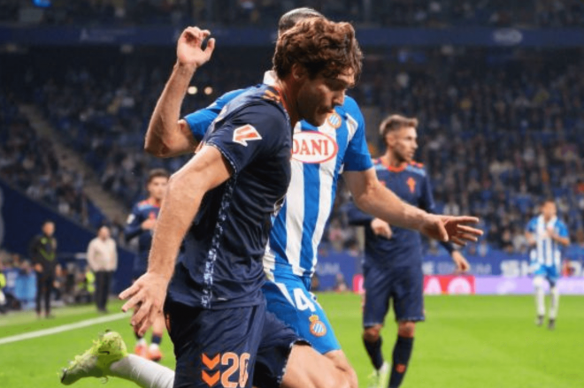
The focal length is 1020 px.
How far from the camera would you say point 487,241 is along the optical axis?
34062 mm

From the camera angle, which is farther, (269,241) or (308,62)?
(269,241)

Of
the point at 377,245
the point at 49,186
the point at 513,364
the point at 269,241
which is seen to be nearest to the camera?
the point at 269,241

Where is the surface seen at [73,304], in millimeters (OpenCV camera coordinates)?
(-5649, 2853, 26375)

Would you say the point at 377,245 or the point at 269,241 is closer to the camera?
the point at 269,241

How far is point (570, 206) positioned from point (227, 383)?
33439 mm

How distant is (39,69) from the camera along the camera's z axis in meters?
43.5

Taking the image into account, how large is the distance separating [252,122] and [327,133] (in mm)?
2259

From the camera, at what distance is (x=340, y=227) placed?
3484 cm

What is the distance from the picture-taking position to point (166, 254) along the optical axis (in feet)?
11.8

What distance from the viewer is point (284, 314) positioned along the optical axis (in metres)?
5.62

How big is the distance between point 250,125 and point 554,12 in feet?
137

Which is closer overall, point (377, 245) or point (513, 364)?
point (377, 245)

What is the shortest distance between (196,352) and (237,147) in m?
0.82

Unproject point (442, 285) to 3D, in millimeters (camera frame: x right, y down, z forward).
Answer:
(4625, 2821, 31344)

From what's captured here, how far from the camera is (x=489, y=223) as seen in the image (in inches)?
1380

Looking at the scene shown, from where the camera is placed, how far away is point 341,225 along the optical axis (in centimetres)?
3500

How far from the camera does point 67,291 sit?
87.4 ft

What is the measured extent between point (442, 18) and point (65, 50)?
16160 mm

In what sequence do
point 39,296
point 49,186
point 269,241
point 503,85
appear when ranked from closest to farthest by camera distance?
point 269,241 → point 39,296 → point 49,186 → point 503,85

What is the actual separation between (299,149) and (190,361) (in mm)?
2406

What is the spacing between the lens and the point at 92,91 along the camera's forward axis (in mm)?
41844

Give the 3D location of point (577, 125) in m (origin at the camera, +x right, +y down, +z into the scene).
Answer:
(11.28, -2.69, 40.41)
